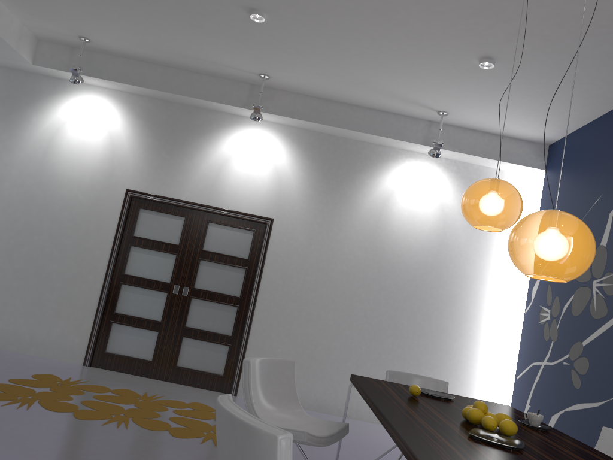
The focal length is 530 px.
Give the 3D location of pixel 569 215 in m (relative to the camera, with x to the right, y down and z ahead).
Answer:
(1.13, -0.06, 2.28)

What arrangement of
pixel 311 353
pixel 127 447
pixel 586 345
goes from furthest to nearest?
pixel 311 353 → pixel 586 345 → pixel 127 447

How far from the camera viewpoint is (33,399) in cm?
428

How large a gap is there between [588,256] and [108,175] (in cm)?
537

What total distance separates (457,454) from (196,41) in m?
4.59

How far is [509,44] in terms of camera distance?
4203mm

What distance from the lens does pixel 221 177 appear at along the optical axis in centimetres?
628

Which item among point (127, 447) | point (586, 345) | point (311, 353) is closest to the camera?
point (127, 447)

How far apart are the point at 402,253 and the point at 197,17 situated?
11.1 feet

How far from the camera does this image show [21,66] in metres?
6.19

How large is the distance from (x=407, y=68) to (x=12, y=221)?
4.71 meters

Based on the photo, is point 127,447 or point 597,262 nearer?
point 127,447

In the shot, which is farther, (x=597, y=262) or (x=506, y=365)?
(x=506, y=365)

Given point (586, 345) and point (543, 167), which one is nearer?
point (586, 345)

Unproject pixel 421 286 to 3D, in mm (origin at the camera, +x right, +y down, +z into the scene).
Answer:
(1341, 655, 6210)

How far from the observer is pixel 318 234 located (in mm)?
6236

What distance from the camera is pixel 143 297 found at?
6114 mm

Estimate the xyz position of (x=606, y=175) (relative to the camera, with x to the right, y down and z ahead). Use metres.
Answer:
(2.73, -0.50, 4.83)

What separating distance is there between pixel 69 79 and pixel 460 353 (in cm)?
534

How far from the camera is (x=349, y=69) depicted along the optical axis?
5.21 metres

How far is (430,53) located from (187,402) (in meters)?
3.98

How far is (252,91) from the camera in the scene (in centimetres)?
610

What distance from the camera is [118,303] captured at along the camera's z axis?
6096 millimetres
